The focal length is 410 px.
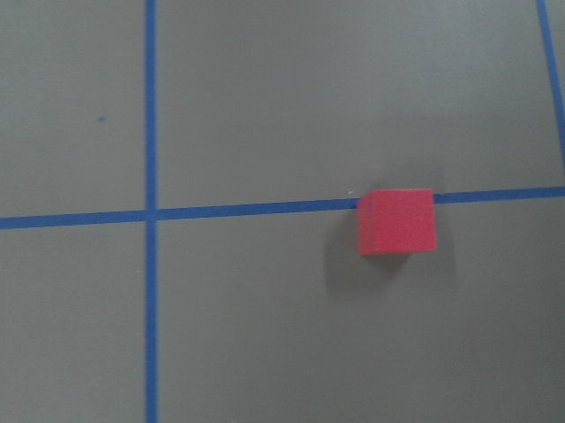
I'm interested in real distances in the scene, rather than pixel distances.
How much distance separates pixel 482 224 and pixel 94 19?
16.44 inches

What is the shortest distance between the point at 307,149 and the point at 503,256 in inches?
8.28

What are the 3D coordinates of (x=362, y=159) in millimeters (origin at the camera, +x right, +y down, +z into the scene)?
(76, -52, 388)

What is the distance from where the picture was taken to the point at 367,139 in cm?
39.2

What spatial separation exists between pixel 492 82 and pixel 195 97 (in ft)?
0.965

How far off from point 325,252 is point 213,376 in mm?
145

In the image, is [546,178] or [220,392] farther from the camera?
[546,178]

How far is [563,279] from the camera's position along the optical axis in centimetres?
38.6

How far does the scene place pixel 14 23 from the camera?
0.383 meters

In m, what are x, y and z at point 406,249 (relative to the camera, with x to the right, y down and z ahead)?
(0.099, 0.029, 0.328)

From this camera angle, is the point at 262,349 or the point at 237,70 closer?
the point at 262,349

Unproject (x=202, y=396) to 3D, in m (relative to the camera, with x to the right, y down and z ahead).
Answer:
(-0.068, 0.155, 0.347)

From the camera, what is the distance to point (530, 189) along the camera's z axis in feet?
1.304

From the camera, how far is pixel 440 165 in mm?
394

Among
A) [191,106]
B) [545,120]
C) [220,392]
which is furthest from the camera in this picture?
[545,120]

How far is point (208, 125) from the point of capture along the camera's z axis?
382 mm

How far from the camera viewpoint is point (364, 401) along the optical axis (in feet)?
1.169

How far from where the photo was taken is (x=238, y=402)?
34.8 cm

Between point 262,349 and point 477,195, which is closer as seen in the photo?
point 262,349

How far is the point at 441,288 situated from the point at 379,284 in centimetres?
5.9

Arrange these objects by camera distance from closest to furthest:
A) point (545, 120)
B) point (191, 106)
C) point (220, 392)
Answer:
point (220, 392)
point (191, 106)
point (545, 120)

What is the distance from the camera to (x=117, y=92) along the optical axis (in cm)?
38.0
